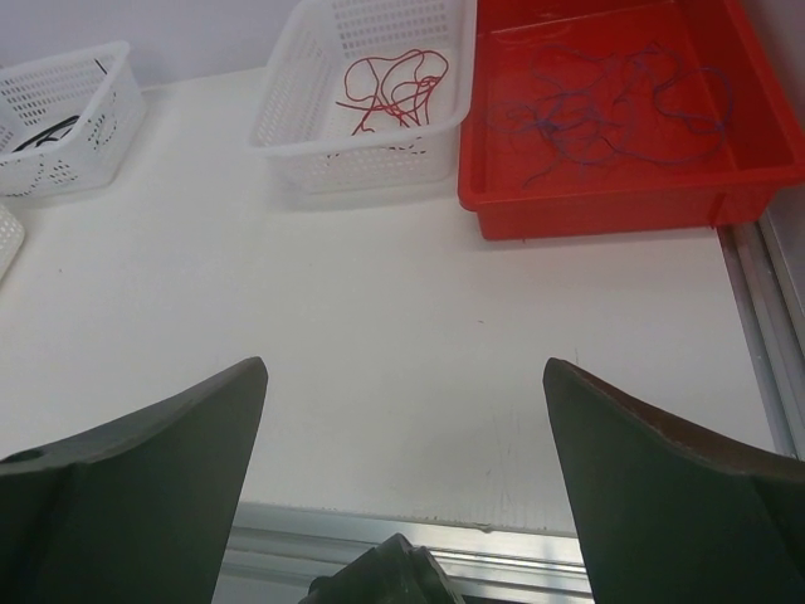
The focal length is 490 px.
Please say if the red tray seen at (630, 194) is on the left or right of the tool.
right

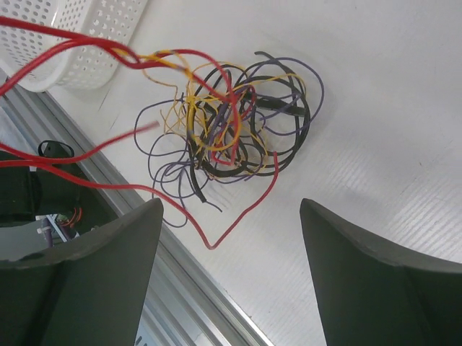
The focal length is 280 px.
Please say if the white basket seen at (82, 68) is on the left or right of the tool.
left

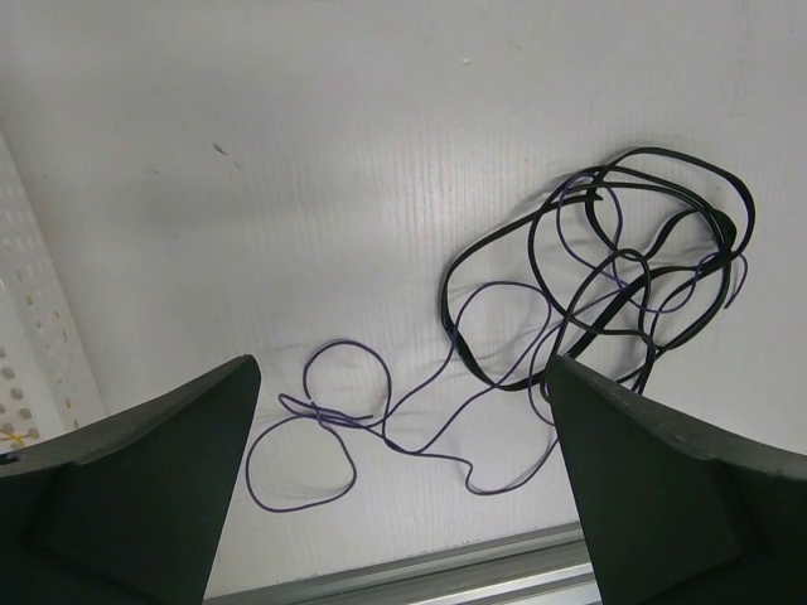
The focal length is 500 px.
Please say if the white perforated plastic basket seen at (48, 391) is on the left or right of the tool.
left

